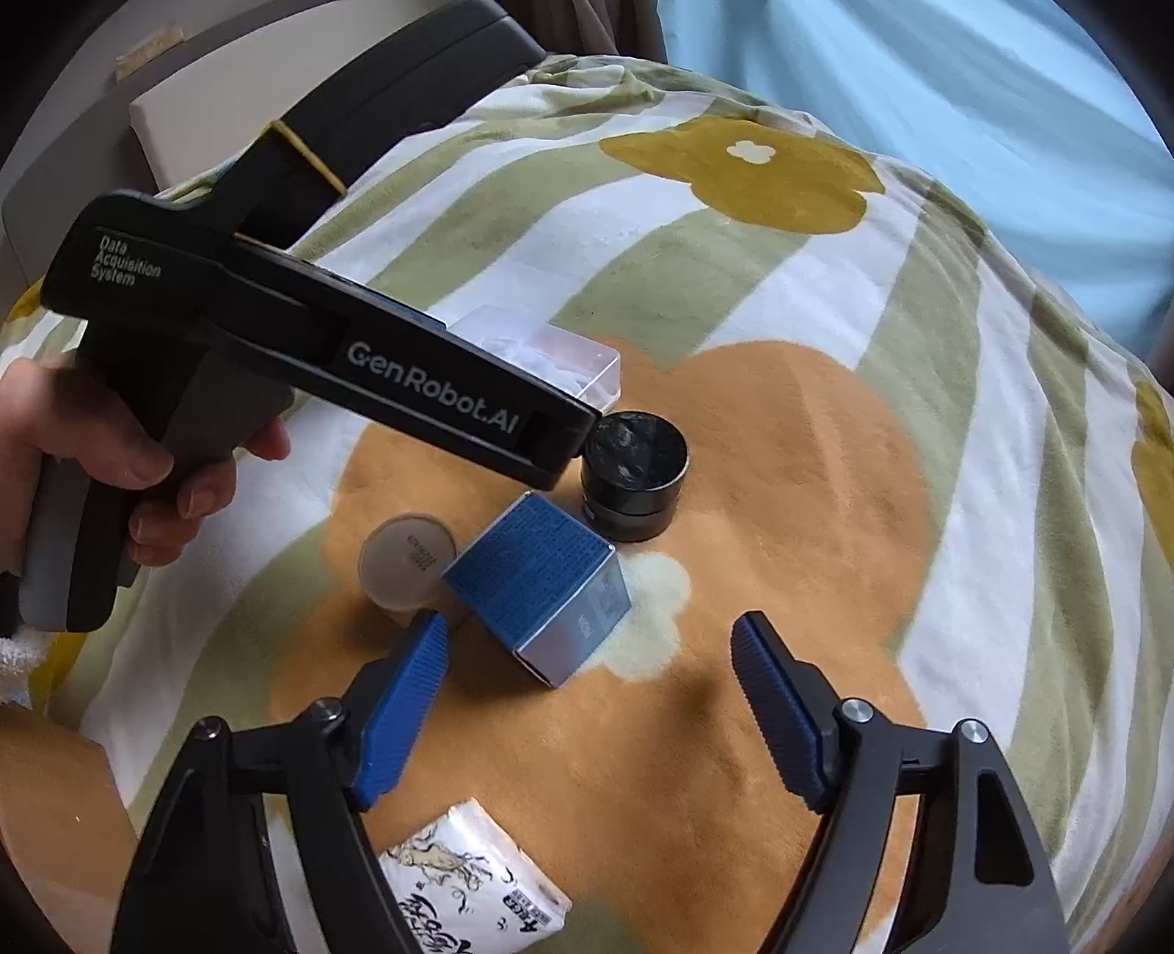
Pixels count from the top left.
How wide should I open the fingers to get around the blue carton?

Roughly 4.7 centimetres.

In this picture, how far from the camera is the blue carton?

Roughly 10.9 centimetres.

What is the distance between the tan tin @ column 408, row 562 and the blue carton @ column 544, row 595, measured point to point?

Roughly 4.7 centimetres.

